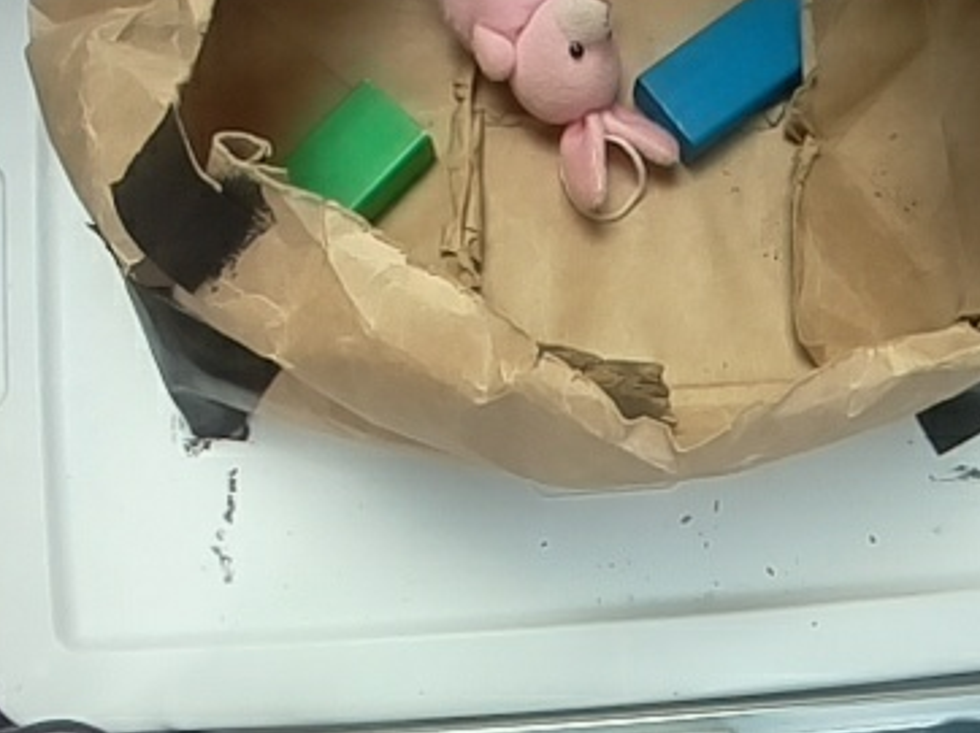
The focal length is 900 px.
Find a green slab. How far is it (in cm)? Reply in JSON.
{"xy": [361, 147], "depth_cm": 27.0}
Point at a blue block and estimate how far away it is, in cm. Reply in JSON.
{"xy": [726, 63], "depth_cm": 27.3}
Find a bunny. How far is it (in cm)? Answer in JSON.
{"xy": [526, 25], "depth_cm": 25.8}
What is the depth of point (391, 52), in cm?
28.5
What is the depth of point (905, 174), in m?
0.28
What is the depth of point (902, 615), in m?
0.27
